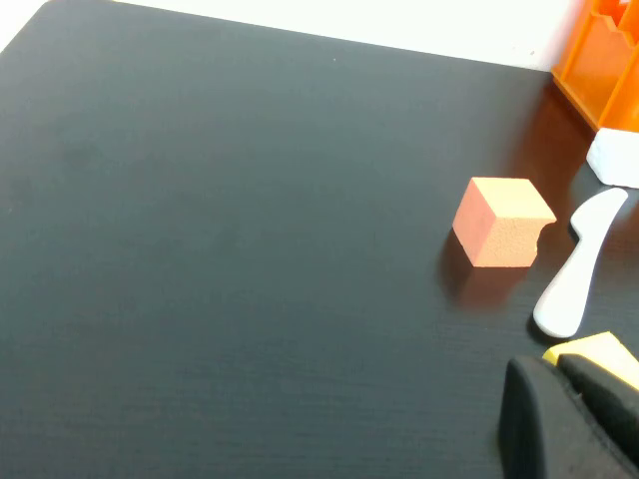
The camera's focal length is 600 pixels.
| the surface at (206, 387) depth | 25.5 centimeters |
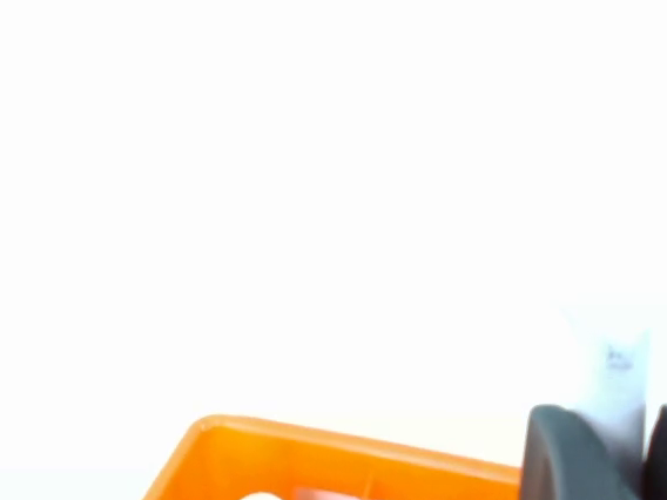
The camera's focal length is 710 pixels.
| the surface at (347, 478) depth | 25.8 centimeters |
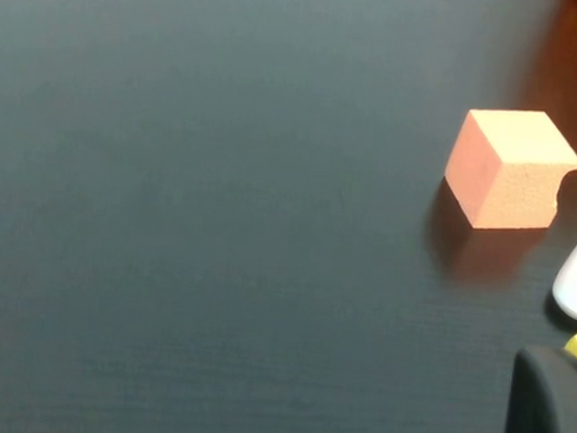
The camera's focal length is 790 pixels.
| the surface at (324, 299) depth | 30.1 centimeters |
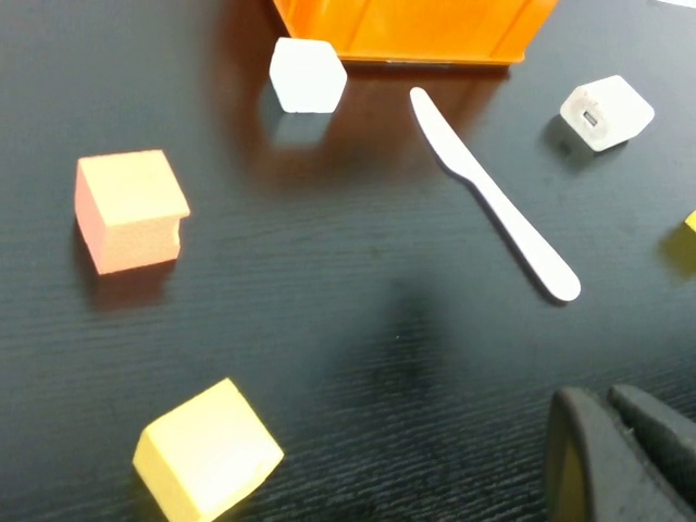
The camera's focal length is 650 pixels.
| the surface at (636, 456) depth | 8.7 centimeters |
